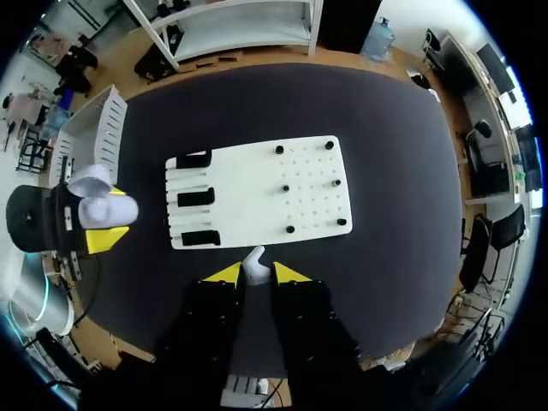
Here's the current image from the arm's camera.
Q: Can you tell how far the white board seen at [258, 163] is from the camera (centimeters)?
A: 27.5cm.
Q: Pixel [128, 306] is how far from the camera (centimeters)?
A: Estimated at 28.3cm.
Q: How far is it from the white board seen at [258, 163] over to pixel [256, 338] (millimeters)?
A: My estimate is 312mm.
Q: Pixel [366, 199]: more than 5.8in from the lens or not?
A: Yes.
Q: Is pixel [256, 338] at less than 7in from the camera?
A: No.
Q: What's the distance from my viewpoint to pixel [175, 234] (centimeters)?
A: It's about 27.7cm away.
